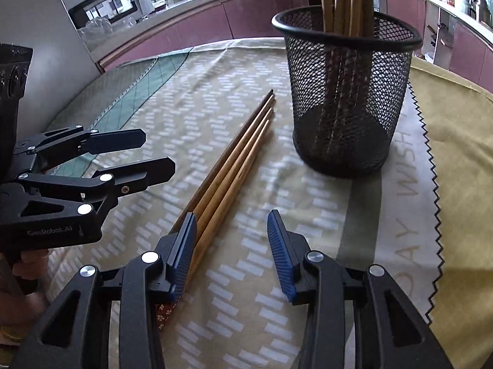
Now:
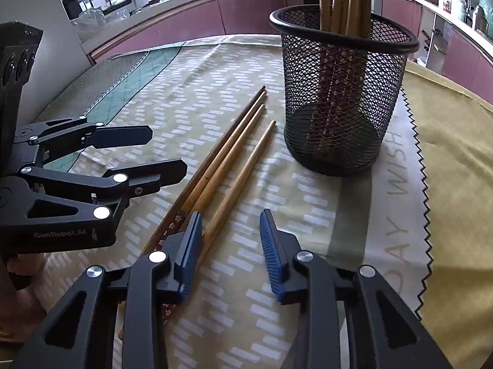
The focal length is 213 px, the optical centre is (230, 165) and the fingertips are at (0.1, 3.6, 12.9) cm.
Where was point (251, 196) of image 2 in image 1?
[260, 201]
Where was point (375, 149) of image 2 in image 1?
[384, 150]
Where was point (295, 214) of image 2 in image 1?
[305, 218]
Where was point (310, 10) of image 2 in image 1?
[312, 11]
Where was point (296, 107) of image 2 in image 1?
[303, 110]
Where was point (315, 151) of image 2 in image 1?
[323, 153]
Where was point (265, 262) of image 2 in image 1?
[274, 266]
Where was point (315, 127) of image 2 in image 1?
[323, 129]
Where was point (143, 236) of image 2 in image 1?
[153, 242]
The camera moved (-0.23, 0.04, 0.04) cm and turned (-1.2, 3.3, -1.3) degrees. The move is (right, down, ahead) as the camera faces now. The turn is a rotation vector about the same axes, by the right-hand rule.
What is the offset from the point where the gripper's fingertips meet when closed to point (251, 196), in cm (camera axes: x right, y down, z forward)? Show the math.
Match in image 1: (260, 201)
Lens distortion: small
Corrected for the turn = (260, 201) rotated by (1.2, -3.3, 1.3) degrees = (247, 197)
Parallax in x = 247 − 251 = -4 px, too small to triangulate
Estimated depth ≈ 13.9 cm
Right of the camera = (x − centre x) × depth ÷ focal length = (251 − 230) × 13.9 ÷ 213 = 1.4 cm
Down from the camera = (y − centre y) × depth ÷ focal length = (196 − 165) × 13.9 ÷ 213 = 2.0 cm
From the fingertips = (right, down, depth) − fingertips = (1.4, 2.0, 13.9) − (0.1, 3.6, 12.9) = (1.3, -1.6, 1.0) cm
Between the fingers? maybe
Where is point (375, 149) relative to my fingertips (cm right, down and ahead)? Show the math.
Match in image 1: (384, 150)
Lens distortion: too large to triangulate
Estimated depth ≈ 12.2 cm
Right of the camera ≈ 10.0 cm
Down from the camera ≈ -1.1 cm
From the fingertips = (right, down, depth) − fingertips = (10.0, -1.1, 12.2) − (0.1, 3.6, 12.9) = (9.9, -4.7, -0.7) cm
Between the fingers? no
